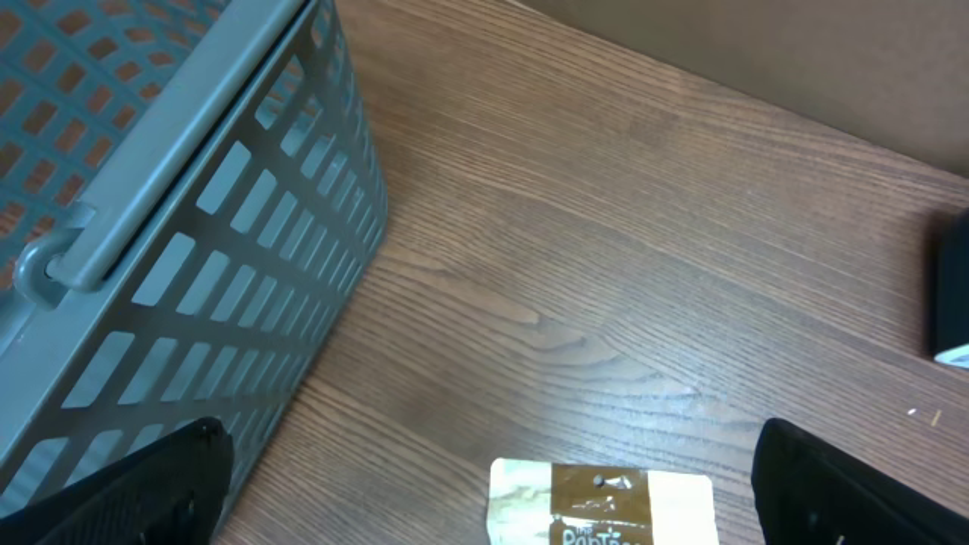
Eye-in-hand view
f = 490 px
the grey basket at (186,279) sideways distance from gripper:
0.101 m to the left.
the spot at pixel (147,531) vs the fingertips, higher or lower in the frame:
Lower.
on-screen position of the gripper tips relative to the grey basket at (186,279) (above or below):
Below.
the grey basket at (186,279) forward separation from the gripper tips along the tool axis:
0.077 m.
